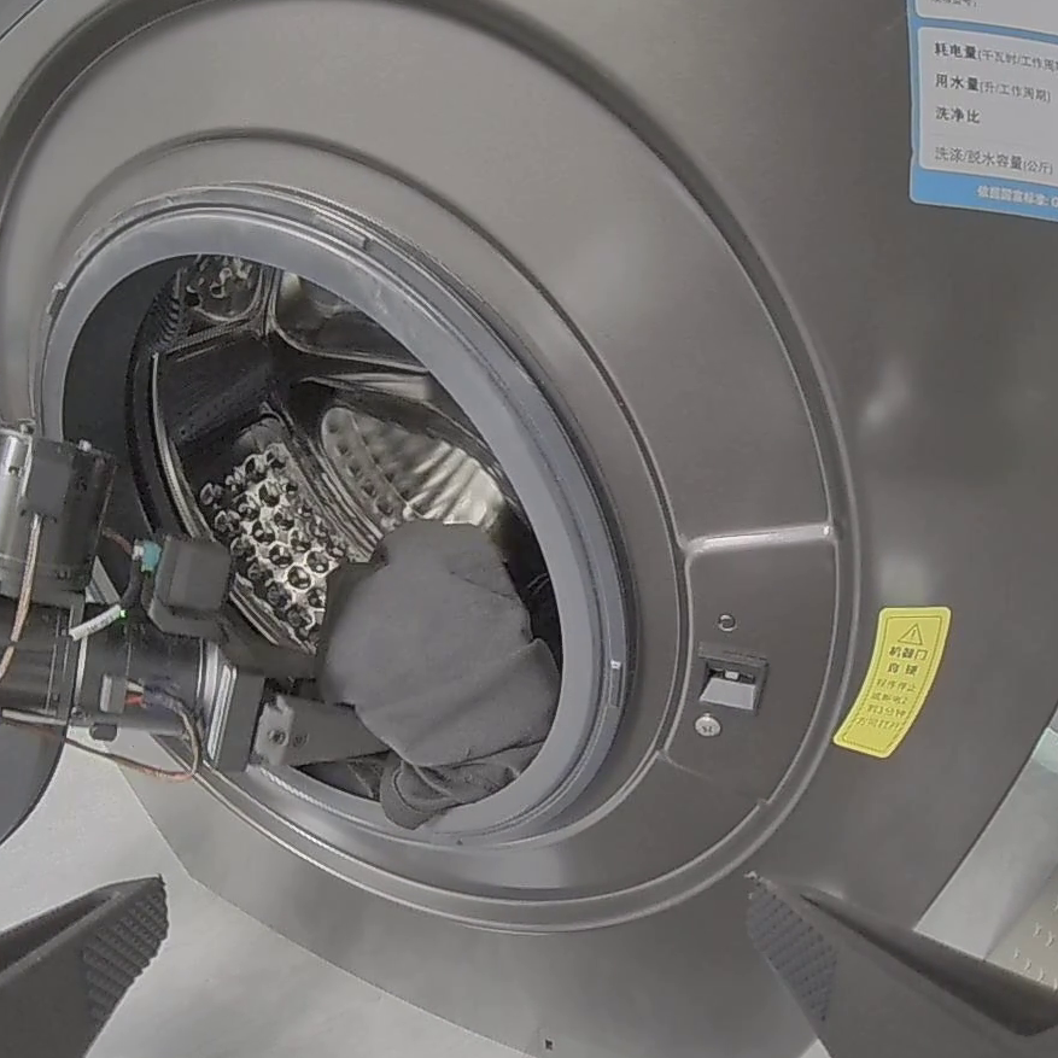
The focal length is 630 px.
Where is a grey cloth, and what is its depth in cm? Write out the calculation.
Pixel: (431, 652)
Endpoints: (353, 707), (529, 618)
Apparent size = sqrt((529 - 353)**2 + (707 - 618)**2) = 197 px
Real size ~ 9.5 cm
Depth = focal length * real size / apparent size = 630 * 9.5 / 197 = 30.4 cm
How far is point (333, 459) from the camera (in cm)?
63.1
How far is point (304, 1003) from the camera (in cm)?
52.3
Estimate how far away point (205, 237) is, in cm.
18.7
